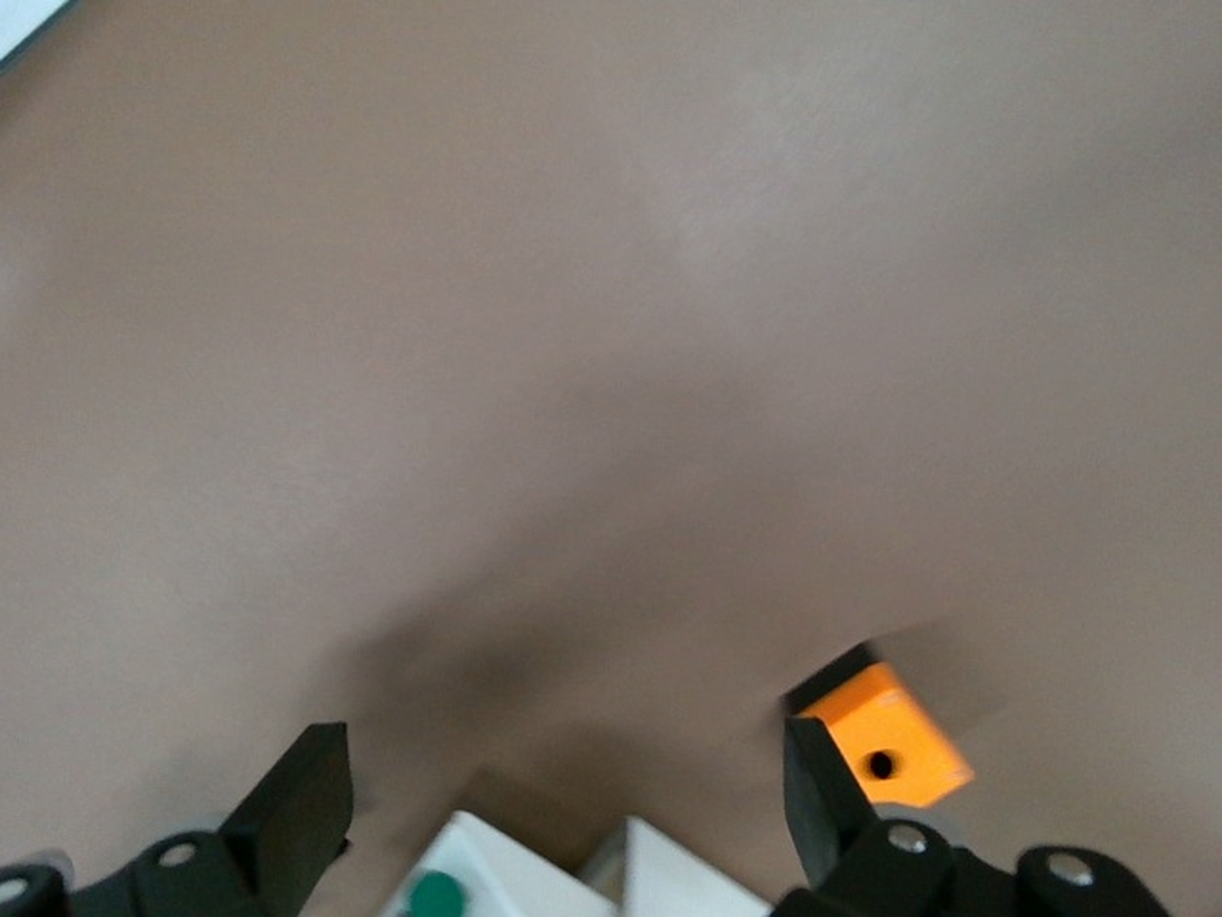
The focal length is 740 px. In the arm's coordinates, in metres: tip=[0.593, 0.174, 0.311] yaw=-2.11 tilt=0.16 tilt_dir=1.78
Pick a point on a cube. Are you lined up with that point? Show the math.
Cube: pixel (883, 734)
Going straight down, the gripper lands at: (650, 445)
Error right in the image ≈ 0.142 m
Error up in the image ≈ -0.165 m
Image right, in the arm's axes = (cos(yaw), sin(yaw)) = (cos(-2.11), sin(-2.11)) = (-0.513, -0.858)
Image up, in the arm's axes = (-sin(yaw), cos(yaw)) = (0.858, -0.513)
Move = error right · image right + error up · image up = 0.142 · (-0.513, -0.858) + (-0.165) · (0.858, -0.513) = (-0.214, -0.037) m
New position = tip + move = (0.593, 0.174) + (-0.214, -0.037) = (0.379, 0.137) m
Length of the move = √((-0.214)² + (-0.037)²) = 0.217 m
Lined up (within 0.02 m)? 0.217 ≥ 0.02, so no
